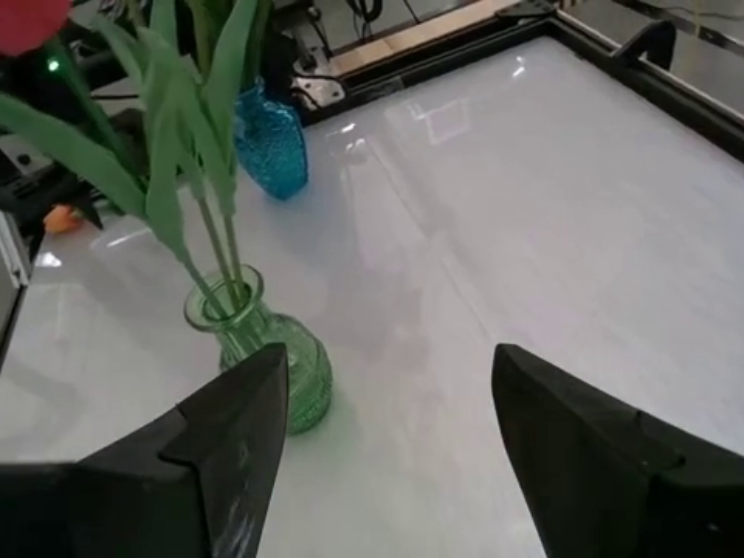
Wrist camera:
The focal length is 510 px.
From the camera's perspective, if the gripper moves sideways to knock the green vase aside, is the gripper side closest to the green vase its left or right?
left

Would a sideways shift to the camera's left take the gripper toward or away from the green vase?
toward

